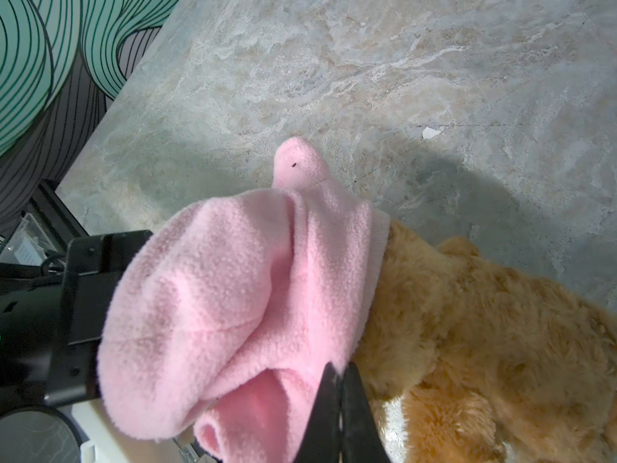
Query: Camera distance of the surface at (120, 211)?
[1] 10 cm [2] 28 cm [3] 48 cm [4] 17 cm
Result: 3
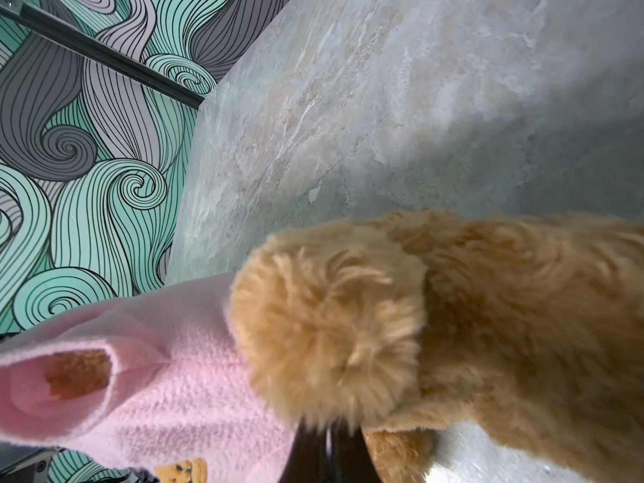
Query: Camera distance of the surface at (159, 111)?
[1] 52 cm [2] 73 cm
Result: 2
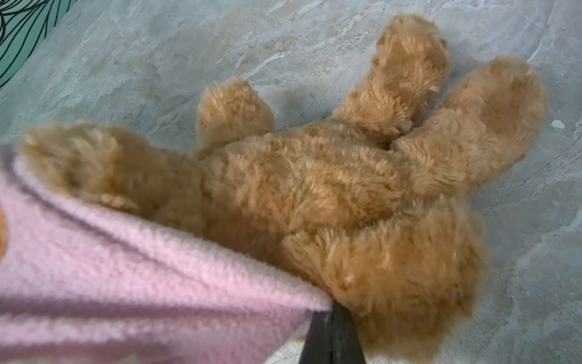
Query: Camera distance of the surface at (519, 208)?
[1] 7 cm [2] 5 cm [3] 16 cm [4] 11 cm
Result: 3
